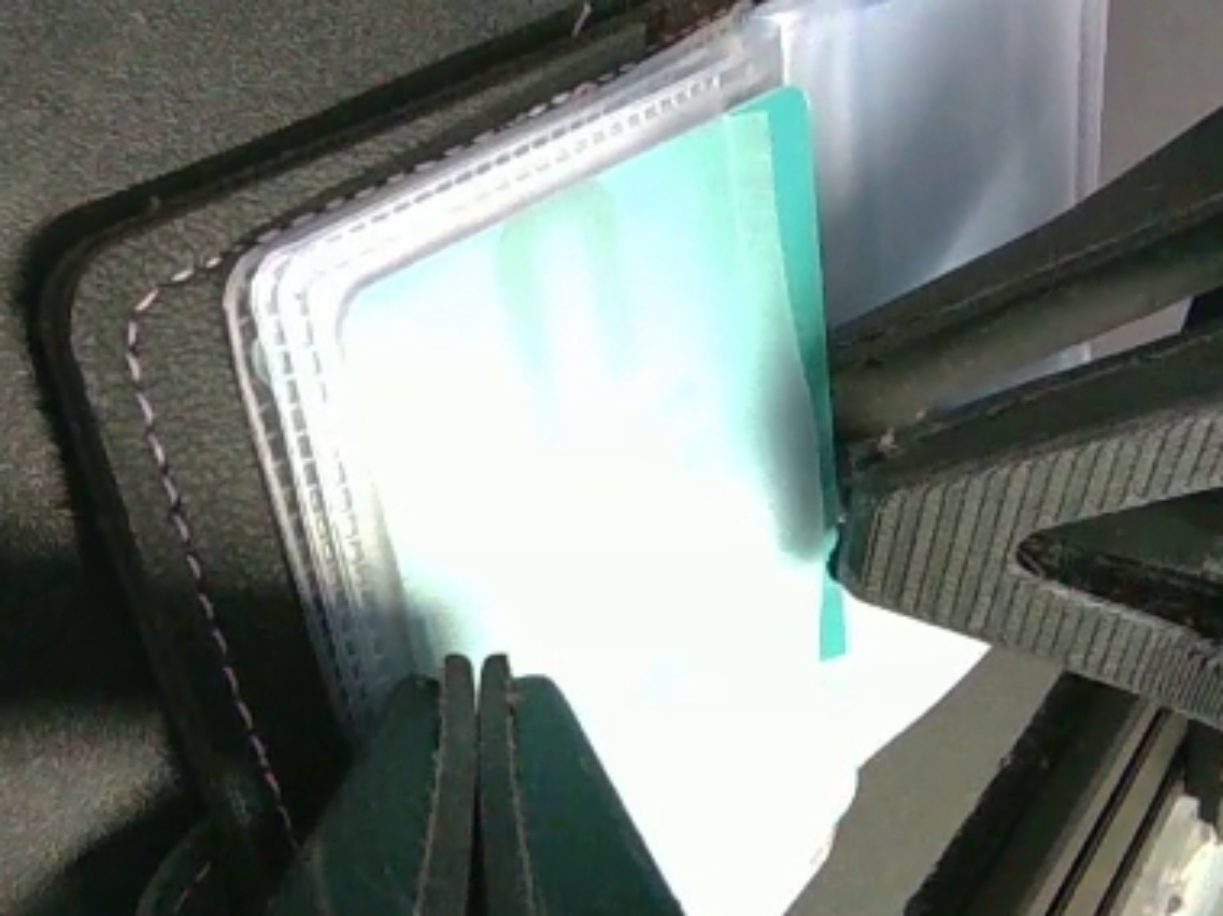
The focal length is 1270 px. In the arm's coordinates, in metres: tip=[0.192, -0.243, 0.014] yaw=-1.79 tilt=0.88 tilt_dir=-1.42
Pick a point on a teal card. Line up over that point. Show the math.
Teal card: at (611, 388)
Where the gripper would land: (395, 704)
Gap right in the picture: about 0.015 m
Gap up in the picture: about 0.024 m
Picture right, in the arm's axes = (cos(yaw), sin(yaw)) = (cos(-1.79), sin(-1.79)) = (-0.217, -0.976)
Picture up, in the arm's axes = (-sin(yaw), cos(yaw)) = (0.976, -0.217)
Move = gap right * picture right + gap up * picture up = 0.015 * (-0.217, -0.976) + 0.024 * (0.976, -0.217) = (0.020, -0.020) m
New position = tip + move = (0.192, -0.243) + (0.020, -0.020) = (0.212, -0.263) m
Length of the move = sqrt(0.020^2 + (-0.020)^2) = 0.028 m
Already lined up (within 0.02 m)? 0.028 >= 0.02, so no
